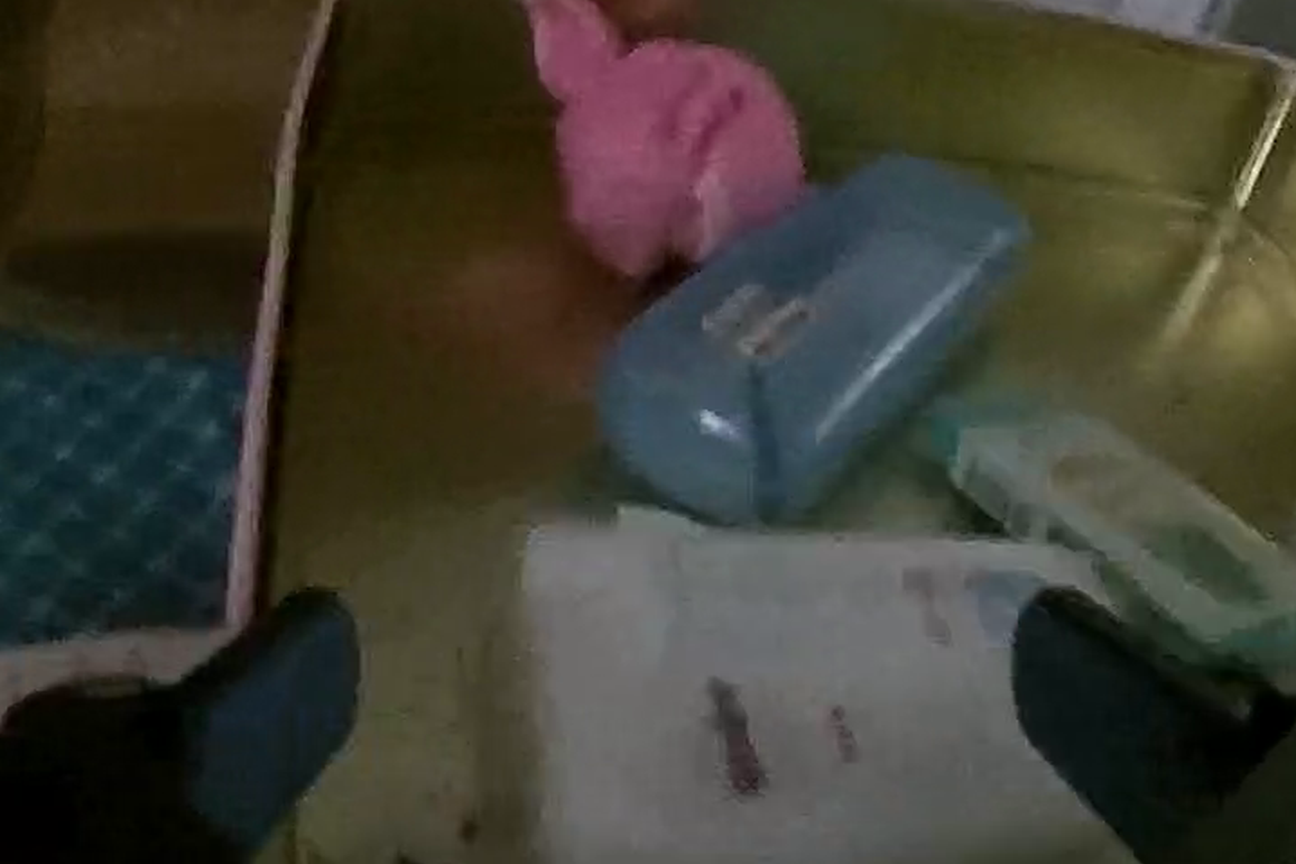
Q1. Which edge of the photo, left or right, is the pale green packet @ 1125,520 nearer to?
A) left
B) right
A1. B

Q2. Which direction would be a mistaken instruction for sliding from the pink soft toy over to the pale green packet @ 1125,520 in this image, right or left?
A) left
B) right
A2. A

